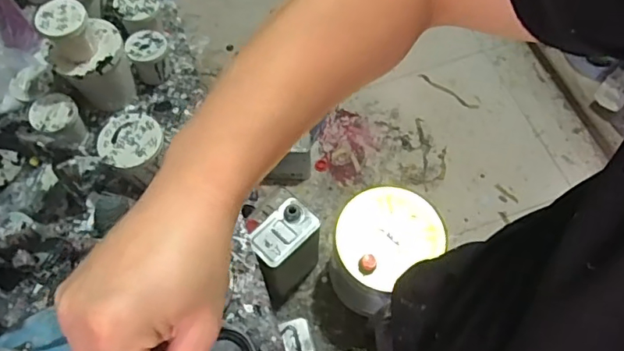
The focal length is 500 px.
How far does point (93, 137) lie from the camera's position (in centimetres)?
83.5

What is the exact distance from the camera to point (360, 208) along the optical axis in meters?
1.154

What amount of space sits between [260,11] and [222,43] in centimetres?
16.8

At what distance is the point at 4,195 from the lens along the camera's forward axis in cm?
78.4

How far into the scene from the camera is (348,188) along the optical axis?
1.484 m

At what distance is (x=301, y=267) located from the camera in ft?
4.497

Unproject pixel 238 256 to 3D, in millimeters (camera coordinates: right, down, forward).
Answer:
(-110, 120, 745)

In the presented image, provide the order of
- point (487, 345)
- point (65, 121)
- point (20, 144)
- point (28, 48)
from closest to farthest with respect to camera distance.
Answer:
point (487, 345) → point (20, 144) → point (65, 121) → point (28, 48)

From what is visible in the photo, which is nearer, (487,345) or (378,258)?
(487,345)

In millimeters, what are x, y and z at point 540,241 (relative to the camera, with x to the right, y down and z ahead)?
(149, 43, 325)

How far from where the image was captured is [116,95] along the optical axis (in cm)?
84.1

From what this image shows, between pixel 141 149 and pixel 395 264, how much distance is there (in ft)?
2.061

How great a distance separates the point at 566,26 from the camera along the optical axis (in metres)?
0.269

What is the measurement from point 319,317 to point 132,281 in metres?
1.168

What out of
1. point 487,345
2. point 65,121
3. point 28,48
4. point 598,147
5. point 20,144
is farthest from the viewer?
point 598,147

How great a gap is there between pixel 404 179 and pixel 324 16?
123.7 cm

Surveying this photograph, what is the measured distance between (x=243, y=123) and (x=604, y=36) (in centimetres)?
19.9

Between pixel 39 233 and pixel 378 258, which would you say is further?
pixel 378 258

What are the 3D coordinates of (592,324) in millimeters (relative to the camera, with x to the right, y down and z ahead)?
(143, 76, 255)

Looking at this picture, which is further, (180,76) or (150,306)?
(180,76)

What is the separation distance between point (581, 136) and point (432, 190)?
0.473m

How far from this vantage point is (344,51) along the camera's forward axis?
30.1 cm

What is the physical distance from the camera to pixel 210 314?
0.855 feet
